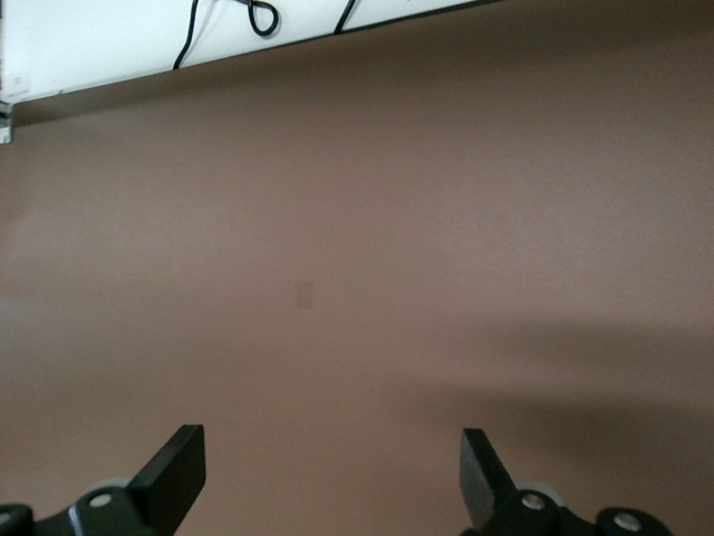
* **true distance point (644,152) to point (644,64) (millimeters):** 69
* **point (644,152)-point (126,211) closer to camera:** point (644,152)
* **which farther point (157,126) or point (644,64):** point (157,126)
* **real distance point (68,136) to point (148,46) (millimeters):** 209
* **depth to point (210,470) (millimeters):** 544
* **sensor-to-point (68,136) distance (millimeters):** 672
